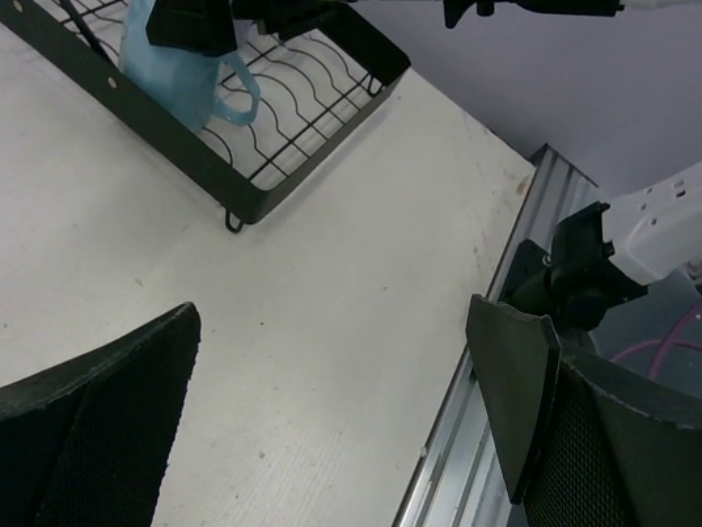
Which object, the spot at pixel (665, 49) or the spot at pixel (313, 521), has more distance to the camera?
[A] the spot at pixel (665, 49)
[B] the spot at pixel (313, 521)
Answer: A
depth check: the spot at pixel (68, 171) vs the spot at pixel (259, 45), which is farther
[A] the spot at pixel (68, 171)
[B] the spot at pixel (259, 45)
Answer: B
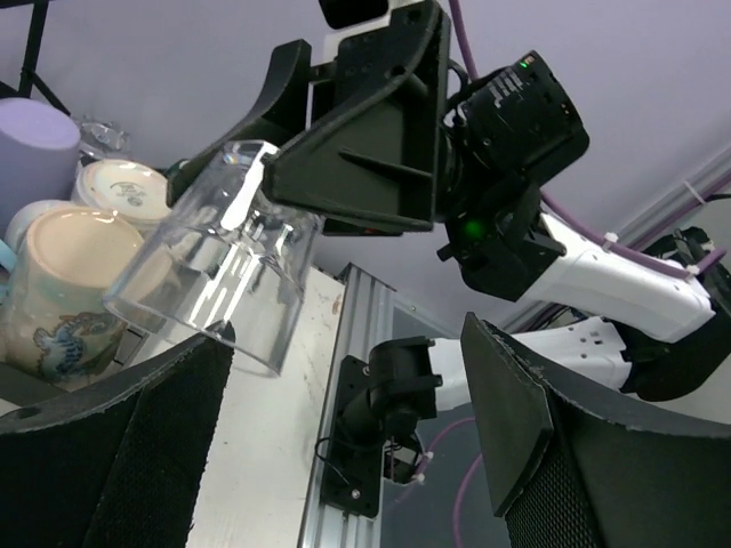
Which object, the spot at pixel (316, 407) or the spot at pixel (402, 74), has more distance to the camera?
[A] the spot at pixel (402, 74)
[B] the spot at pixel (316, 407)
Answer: B
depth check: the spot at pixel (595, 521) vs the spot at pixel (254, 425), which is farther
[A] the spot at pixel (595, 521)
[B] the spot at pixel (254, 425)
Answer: B
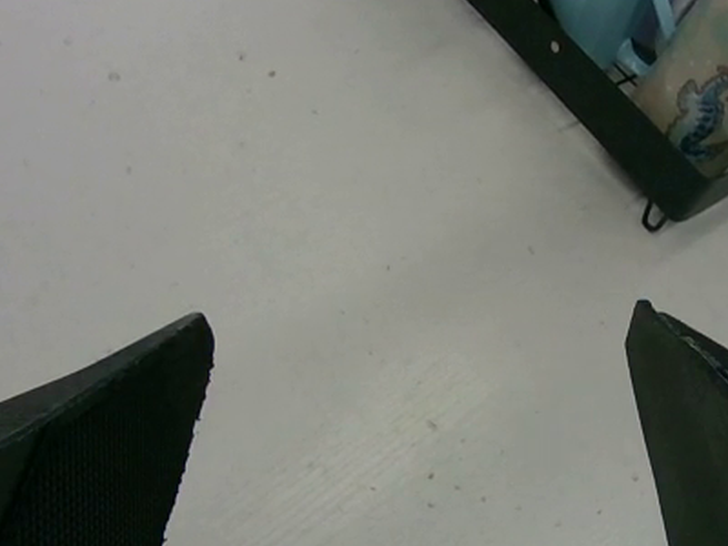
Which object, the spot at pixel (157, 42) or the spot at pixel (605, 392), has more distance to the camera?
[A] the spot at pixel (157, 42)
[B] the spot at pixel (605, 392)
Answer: A
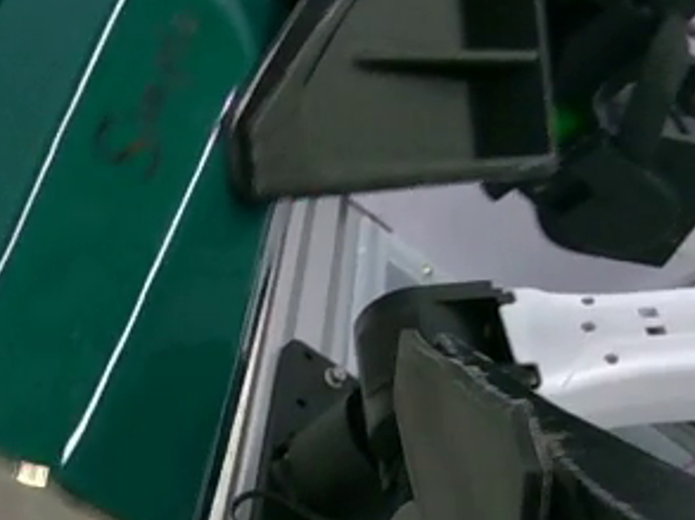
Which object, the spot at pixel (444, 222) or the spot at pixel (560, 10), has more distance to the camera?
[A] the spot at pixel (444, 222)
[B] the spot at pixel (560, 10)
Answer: A
